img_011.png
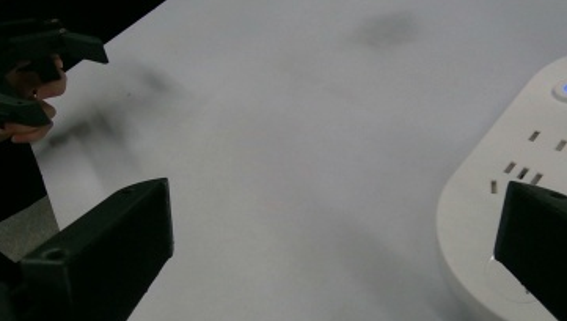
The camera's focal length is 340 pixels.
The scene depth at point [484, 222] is 6.3 in.
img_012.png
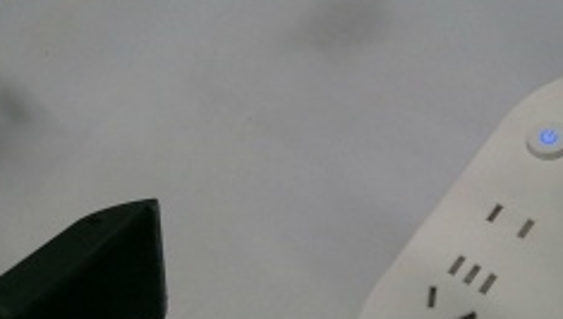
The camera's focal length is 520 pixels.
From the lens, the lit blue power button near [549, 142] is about 7.2 in away.
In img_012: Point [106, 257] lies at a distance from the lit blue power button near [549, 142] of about 6.4 in.
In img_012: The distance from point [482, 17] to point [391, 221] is 5.2 in.
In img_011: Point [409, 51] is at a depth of 11.4 in.
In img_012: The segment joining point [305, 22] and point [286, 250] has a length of 6.4 in.
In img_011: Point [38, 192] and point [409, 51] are 60.2 in apart.
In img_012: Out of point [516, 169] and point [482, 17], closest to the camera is point [516, 169].
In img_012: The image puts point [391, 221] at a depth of 9.0 in.
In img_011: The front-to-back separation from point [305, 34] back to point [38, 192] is 39.4 in.
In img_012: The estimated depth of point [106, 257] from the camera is 3.1 in.
